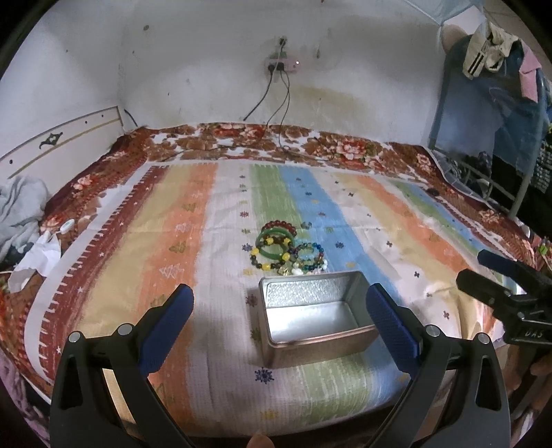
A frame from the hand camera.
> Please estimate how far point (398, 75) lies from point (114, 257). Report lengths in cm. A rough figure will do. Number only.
164
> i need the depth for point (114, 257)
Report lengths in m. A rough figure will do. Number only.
0.31
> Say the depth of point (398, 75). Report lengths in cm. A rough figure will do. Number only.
96
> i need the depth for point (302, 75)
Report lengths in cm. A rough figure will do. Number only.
96
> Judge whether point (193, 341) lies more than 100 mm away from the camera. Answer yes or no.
Yes.
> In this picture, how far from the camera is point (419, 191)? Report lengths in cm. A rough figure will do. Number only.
86
